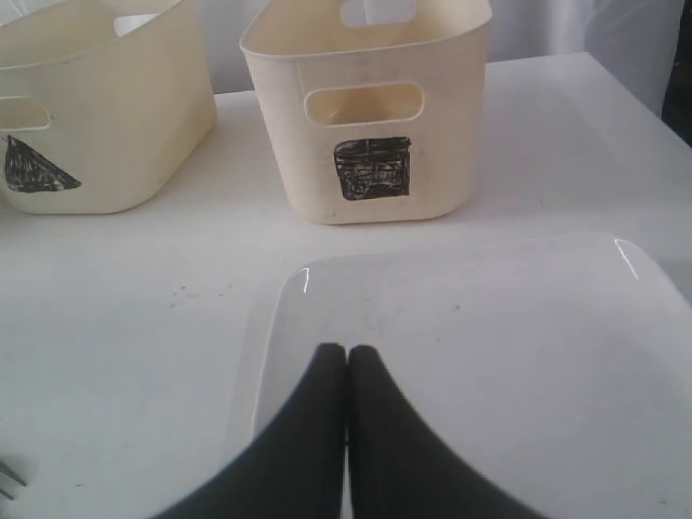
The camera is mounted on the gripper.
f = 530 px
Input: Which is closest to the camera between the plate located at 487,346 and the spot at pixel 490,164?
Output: plate located at 487,346
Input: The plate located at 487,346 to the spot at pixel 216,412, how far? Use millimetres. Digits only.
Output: 168
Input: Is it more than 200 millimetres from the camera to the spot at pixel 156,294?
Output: yes
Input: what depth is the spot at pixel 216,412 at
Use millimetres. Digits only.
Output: 319
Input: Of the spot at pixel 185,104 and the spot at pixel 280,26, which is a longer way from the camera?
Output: spot at pixel 185,104
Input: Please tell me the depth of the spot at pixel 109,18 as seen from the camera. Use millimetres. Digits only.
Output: 632
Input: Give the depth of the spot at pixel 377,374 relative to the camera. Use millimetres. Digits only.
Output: 103
